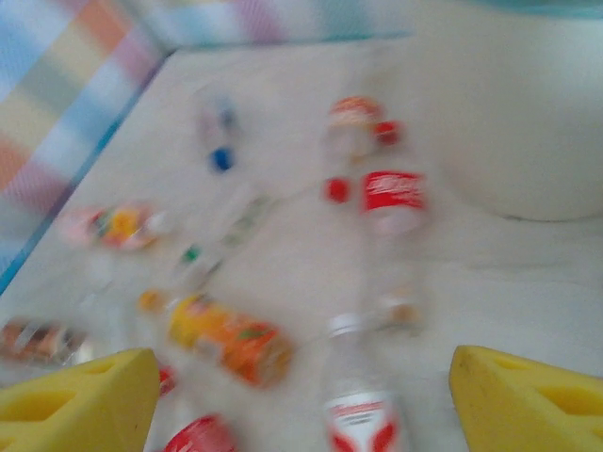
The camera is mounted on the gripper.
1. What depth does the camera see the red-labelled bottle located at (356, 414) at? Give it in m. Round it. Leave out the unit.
0.28
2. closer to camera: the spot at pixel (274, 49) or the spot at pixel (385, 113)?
spot at pixel (385, 113)
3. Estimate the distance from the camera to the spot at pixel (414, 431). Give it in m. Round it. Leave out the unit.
0.32
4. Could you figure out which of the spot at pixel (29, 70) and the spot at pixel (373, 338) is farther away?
spot at pixel (29, 70)
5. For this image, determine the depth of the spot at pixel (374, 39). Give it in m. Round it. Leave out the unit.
0.59
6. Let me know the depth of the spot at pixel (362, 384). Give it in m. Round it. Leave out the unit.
0.30
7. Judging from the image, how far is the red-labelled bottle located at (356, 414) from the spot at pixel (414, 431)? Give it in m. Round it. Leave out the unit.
0.07
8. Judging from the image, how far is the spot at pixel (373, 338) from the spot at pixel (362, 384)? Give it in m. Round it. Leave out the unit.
0.07
